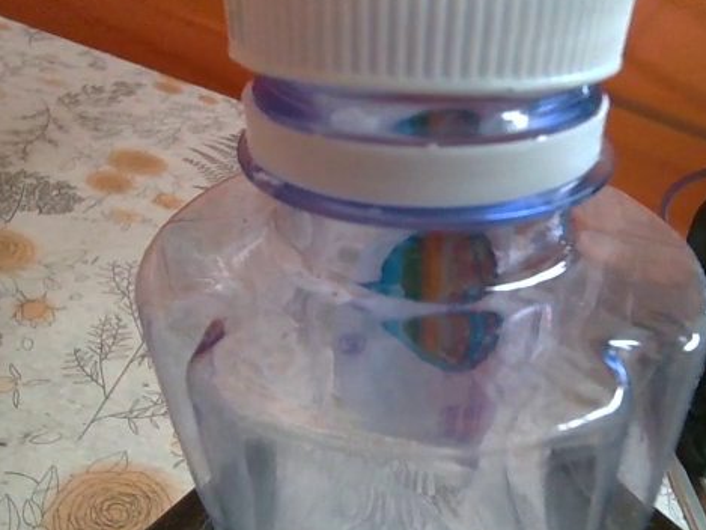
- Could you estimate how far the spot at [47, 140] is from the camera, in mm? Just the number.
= 429
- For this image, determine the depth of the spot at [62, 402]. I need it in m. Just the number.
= 0.247
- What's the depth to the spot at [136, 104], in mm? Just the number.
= 532
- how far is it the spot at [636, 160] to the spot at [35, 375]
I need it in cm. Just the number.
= 62.6
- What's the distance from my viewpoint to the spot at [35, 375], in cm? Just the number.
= 25.5
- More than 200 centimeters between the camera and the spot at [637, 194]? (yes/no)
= no
